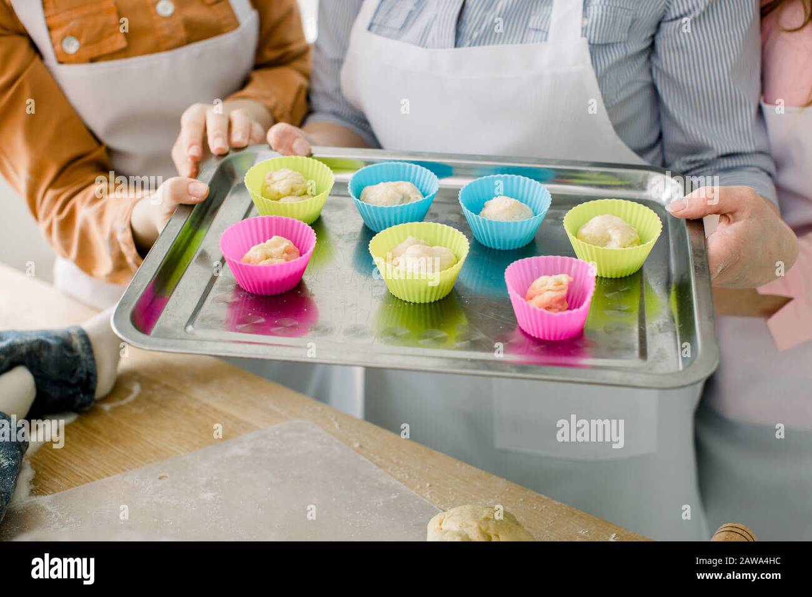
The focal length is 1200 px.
Is the blue silicone cupcake cup at (498,226) small enough across to fit a 4 centimetres opening? Format: JSON Answer: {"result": false}
How long is the metal baking tray at (454,325) in reality? [cm] Format: JSON Answer: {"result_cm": 42.2}
Where along the depth axis is the blue silicone cupcake cup at (498,226), counting from the camera? [cm] Format: JSON Answer: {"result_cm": 93.0}
What does the green silicone cupcake cup at (419,281) measure across? [cm] Format: JSON Answer: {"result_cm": 6.9}
Please work out how wide the pink silicone cupcake cup at (260,235) is. [cm] Format: JSON Answer: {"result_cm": 7.1}
